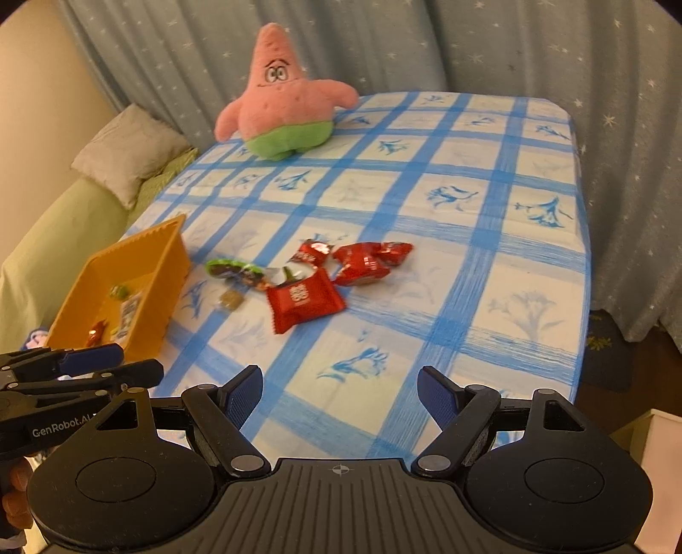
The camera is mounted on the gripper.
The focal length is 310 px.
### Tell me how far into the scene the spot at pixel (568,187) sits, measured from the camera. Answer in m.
0.290 m

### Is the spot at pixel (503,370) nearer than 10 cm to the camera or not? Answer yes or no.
No

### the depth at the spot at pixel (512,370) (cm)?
20.9 cm

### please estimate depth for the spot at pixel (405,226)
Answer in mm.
335 mm

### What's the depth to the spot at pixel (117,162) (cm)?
101.3 cm

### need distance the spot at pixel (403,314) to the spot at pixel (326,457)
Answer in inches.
5.3 in

